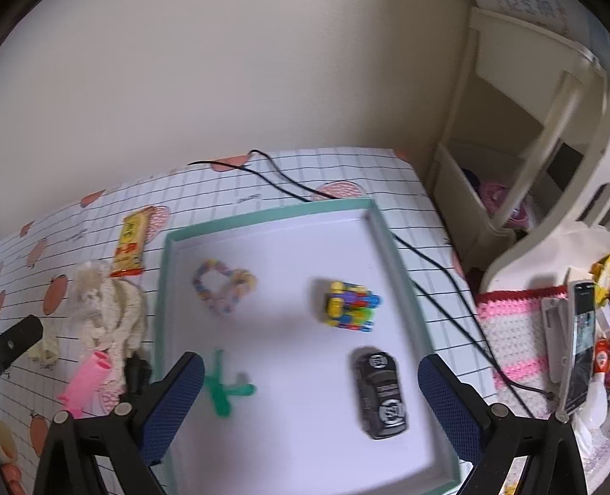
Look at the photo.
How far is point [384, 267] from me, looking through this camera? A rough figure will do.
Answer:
25 cm
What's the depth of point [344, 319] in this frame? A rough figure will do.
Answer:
20 cm
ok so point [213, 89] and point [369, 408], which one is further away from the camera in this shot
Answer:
Point [213, 89]
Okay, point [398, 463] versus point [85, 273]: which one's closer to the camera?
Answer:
Point [398, 463]
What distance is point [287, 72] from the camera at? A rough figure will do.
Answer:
32 cm
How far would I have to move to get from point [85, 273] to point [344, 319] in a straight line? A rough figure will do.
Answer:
30 cm
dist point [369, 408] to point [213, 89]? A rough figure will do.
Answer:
44 cm
